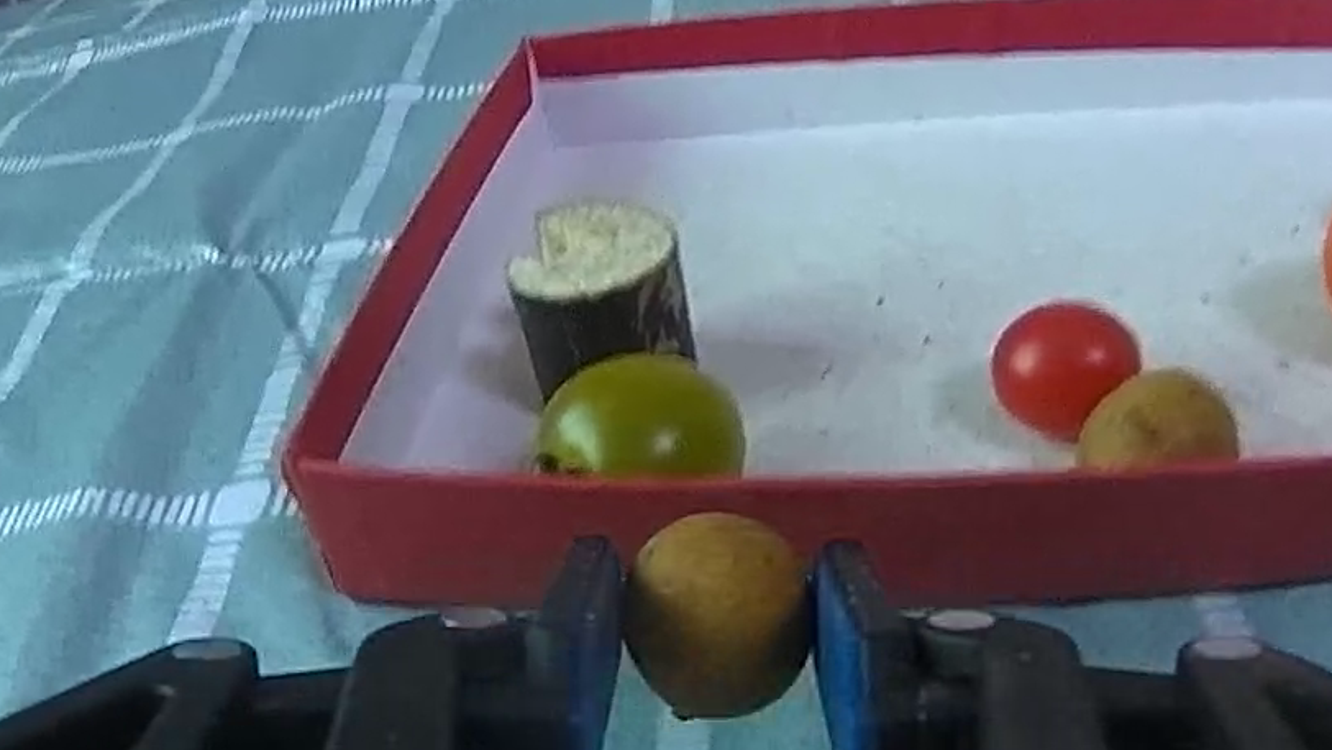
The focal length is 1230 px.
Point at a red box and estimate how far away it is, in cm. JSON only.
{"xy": [1083, 527], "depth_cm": 17.4}
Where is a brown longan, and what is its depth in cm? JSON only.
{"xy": [717, 617], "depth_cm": 12.1}
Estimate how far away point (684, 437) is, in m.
0.198
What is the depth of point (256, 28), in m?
0.492
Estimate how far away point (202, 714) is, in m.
0.080
